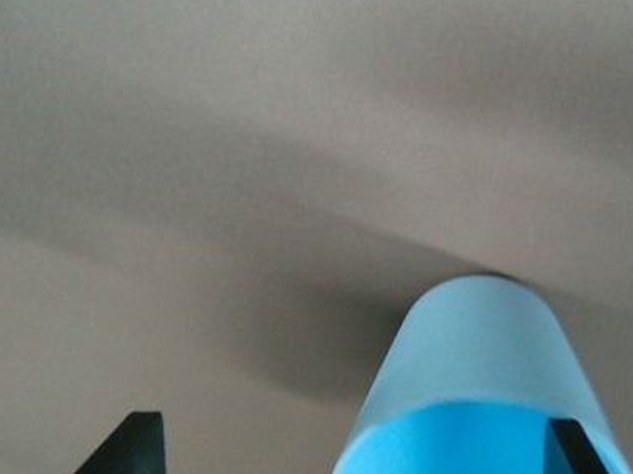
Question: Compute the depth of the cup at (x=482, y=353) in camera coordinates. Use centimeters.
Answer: roughly 16.2 cm

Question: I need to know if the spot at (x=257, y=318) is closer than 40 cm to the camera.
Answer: yep

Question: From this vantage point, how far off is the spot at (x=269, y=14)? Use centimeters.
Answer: roughly 20.1 cm

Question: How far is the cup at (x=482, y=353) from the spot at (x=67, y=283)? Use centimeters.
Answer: roughly 16.6 cm

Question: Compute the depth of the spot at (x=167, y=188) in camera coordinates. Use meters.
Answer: roughly 0.232 m

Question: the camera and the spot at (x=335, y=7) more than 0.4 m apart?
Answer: nope

